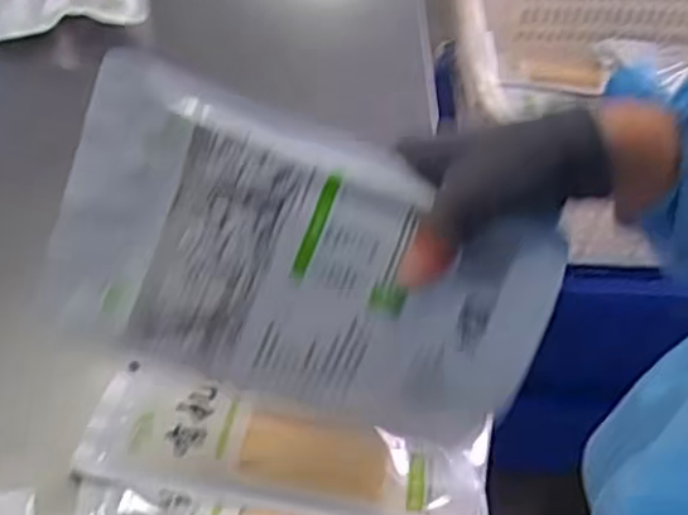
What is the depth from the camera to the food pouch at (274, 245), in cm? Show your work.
Opposite edges: (68, 176), (534, 357)
Real span parallel to the image plane ~ 26.2 cm
Span in the image = sqrt((534 - 68)**2 + (357 - 176)**2) = 500 px
Focal length ~ 830 px
Distance from the camera = focal length * real span / span in the image = 830 * 26.2 / 500 = 43.5 cm
